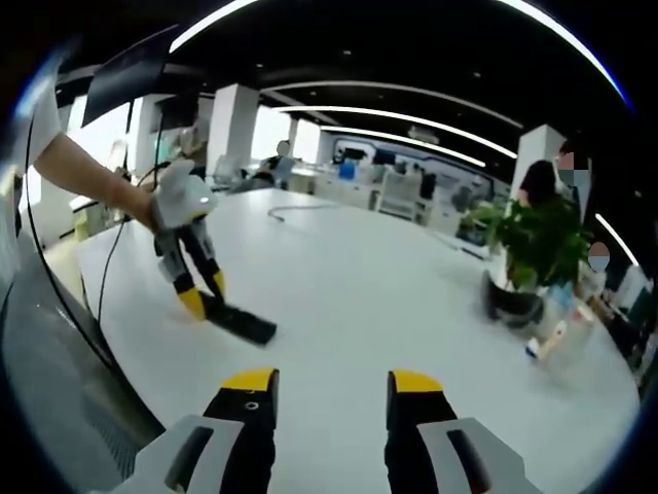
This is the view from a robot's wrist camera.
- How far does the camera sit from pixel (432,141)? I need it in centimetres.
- 439.9 centimetres
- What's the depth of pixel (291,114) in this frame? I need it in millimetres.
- 4666 millimetres
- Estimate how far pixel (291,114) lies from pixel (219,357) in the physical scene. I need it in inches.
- 240.9 inches
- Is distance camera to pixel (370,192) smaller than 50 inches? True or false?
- False
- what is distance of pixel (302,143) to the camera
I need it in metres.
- 5.060 metres
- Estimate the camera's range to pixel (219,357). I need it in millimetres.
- 221 millimetres
